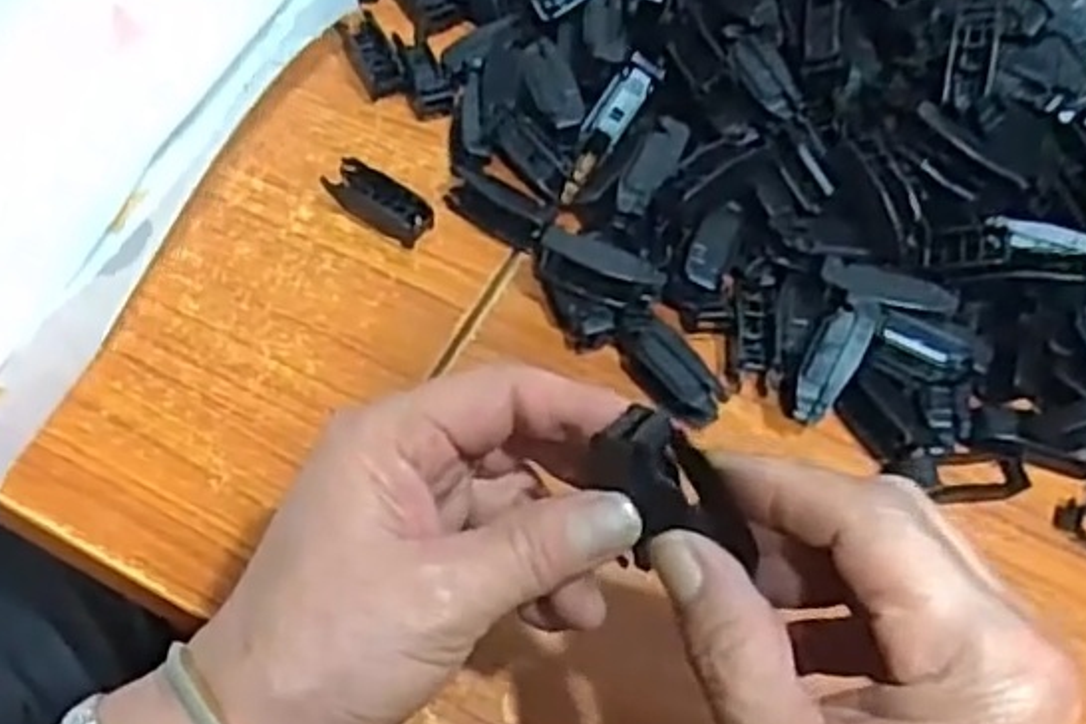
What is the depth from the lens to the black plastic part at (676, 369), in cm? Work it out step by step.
Edges: (619, 320), (716, 416)
Physical span across the line of sight ≈ 5.2 cm
Apparent span = sqrt((716 - 619)^2 + (416 - 320)^2) = 136 px
Focal length ≈ 1110 px
Depth = focal length * physical span / apparent span = 1110 * 5.2 / 136 = 42.4 cm
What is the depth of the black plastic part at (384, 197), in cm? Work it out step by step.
Edges: (321, 178), (419, 238)
Physical span across the line of sight ≈ 4.8 cm
Apparent span = sqrt((419 - 321)^2 + (238 - 178)^2) = 115 px
Depth = focal length * physical span / apparent span = 1110 * 4.8 / 115 = 46.3 cm
